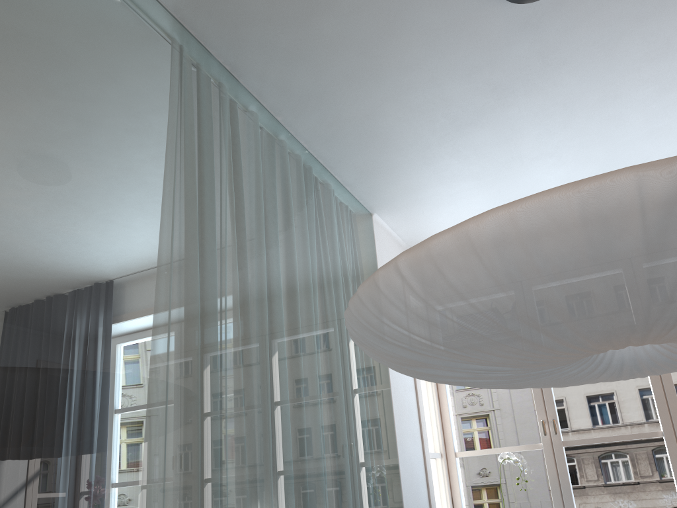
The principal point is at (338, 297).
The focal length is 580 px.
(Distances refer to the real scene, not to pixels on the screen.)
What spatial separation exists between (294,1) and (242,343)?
118 centimetres

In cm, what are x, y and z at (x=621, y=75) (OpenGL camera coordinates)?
(122, 96, -251)

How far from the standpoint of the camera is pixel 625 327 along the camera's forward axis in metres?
1.18

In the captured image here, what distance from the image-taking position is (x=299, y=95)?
247 cm

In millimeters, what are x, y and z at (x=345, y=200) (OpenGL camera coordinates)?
(38, 536, -3205)

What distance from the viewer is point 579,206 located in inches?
37.6

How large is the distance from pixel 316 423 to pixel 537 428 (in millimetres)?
59061

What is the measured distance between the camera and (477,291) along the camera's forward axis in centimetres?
112

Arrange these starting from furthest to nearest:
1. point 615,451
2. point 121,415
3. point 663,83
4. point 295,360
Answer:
point 615,451
point 663,83
point 295,360
point 121,415

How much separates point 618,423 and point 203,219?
58.9m

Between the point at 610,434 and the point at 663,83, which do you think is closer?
the point at 663,83

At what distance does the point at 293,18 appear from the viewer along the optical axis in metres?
2.07

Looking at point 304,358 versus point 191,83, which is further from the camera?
point 304,358

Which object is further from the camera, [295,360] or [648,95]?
[648,95]

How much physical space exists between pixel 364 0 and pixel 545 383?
1416 millimetres

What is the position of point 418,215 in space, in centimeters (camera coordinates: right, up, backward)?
(50, 52, -365)

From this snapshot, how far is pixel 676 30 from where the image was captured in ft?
7.48

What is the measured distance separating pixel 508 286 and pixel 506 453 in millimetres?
2835

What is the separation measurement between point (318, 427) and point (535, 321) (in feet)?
4.51

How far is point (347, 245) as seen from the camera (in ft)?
10.1

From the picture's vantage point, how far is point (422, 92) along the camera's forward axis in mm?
2520

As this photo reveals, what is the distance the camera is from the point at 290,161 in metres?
2.65

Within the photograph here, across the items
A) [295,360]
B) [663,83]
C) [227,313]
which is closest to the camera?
[227,313]
